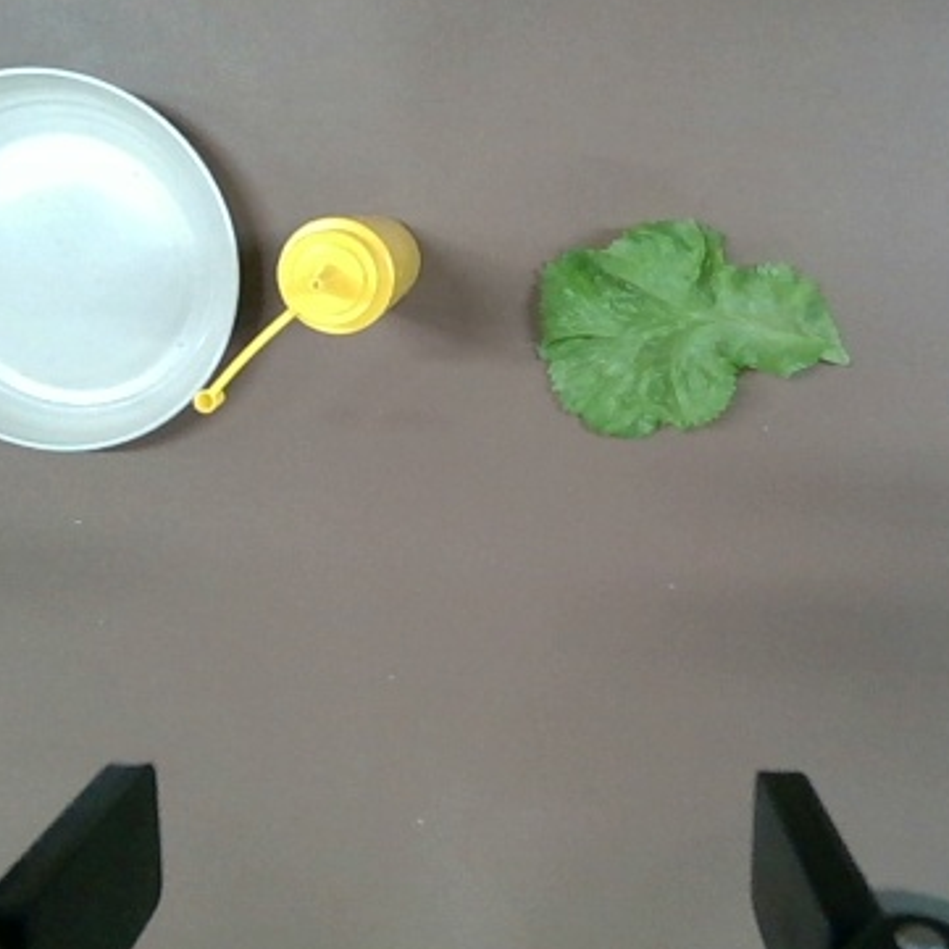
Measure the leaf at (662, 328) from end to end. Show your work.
Real size ~ 14.5 cm
Edge pixels: (550, 372), (800, 275)
Size in the image = sqrt((800 - 550)**2 + (372 - 275)**2) = 268 px
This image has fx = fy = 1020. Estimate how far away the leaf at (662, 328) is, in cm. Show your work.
Depth = focal length * real size / size in the image = 1020 * 14.5 / 268 = 55.2 cm
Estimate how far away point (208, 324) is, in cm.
54.7
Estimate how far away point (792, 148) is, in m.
0.540
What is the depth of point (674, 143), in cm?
54.0
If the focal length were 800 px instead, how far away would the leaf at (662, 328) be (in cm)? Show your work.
Depth = focal length * real size / size in the image = 800 * 14.5 / 268 = 43.3 cm
